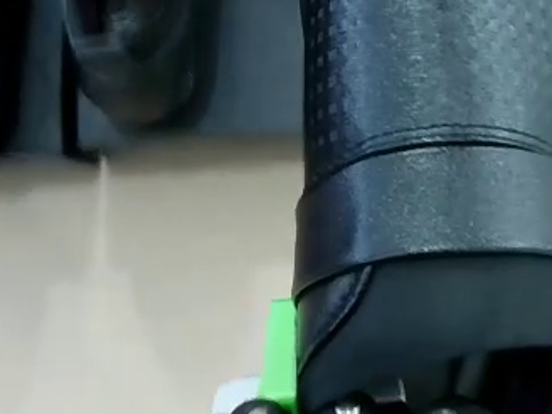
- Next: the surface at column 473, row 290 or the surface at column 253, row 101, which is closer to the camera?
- the surface at column 473, row 290
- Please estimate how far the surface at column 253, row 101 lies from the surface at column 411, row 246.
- 26.9cm
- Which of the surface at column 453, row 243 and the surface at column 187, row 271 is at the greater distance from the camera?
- the surface at column 187, row 271
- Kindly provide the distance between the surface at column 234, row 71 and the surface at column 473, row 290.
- 28.4cm
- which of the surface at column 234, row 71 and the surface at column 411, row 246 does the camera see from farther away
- the surface at column 234, row 71
